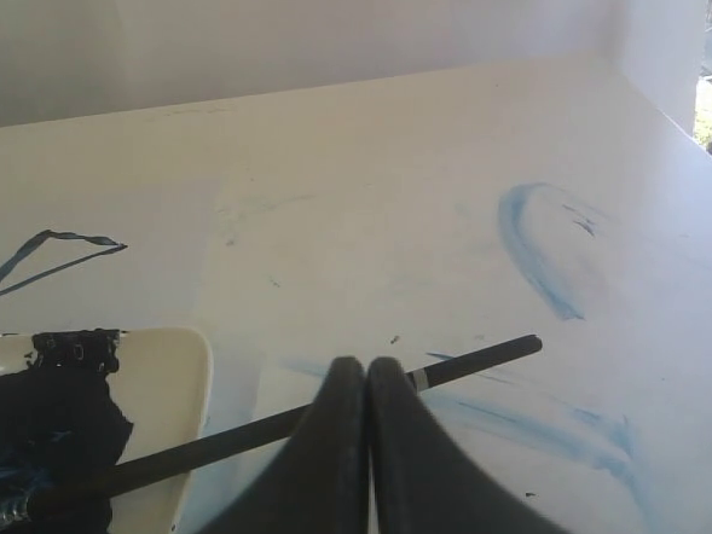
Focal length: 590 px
[request] Who's closer to the camera, the spot at [623, 150] or the spot at [46, 145]?
[reply] spot at [623, 150]
[request] Which object, the spot at [229, 226] or the spot at [167, 440], has more distance to the camera?
[reply] spot at [229, 226]
[request] Say the depth of the spot at [412, 450]. Answer in centimeters. Just the number.
[reply] 8.2
[request] Out of the spot at [569, 139] and the spot at [613, 34], which one is the farther away?
[reply] spot at [613, 34]
[request] Straight-line distance, the spot at [623, 150] to the spot at [167, 440] (centimeters)? Just the number.
[reply] 41.3
[request] So how far is the spot at [613, 34] from the spot at [412, 450] (centimeters)? Just the number.
[reply] 78.2
[request] What's the distance between the spot at [46, 145] and the spot at [569, 139] (centimeters)? Just the number.
[reply] 53.3
